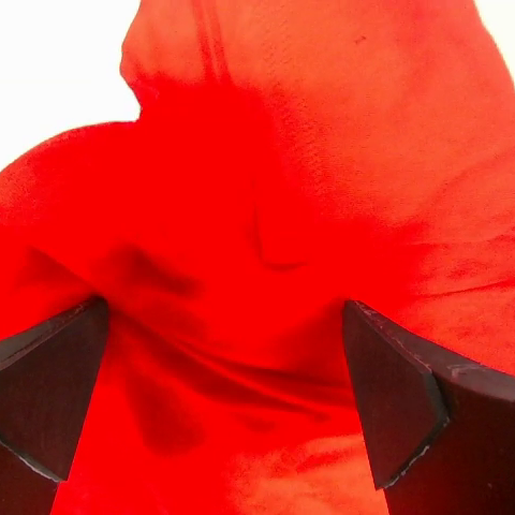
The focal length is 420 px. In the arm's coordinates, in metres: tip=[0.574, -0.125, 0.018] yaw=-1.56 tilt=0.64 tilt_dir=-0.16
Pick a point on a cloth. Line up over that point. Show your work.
Cloth: pixel (323, 155)
Where the gripper would land: (222, 308)
Gap right in the image ≈ 0.030 m
Gap up in the image ≈ 0.053 m
Image right, in the arm's axes = (cos(yaw), sin(yaw)) = (cos(-1.56), sin(-1.56)) = (0.011, -1.000)
Image up, in the arm's axes = (-sin(yaw), cos(yaw)) = (1.000, 0.011)
Move = gap right × image right + gap up × image up = 0.030 × (0.011, -1.000) + 0.053 × (1.000, 0.011) = (0.053, -0.029) m
Goal = tip + move = (0.574, -0.125) + (0.053, -0.029) = (0.627, -0.154) m
Distance to move = √(0.053² + (-0.029)²) = 0.060 m
Already lined up (within 0.02 m)? 0.060 ≥ 0.02, so no
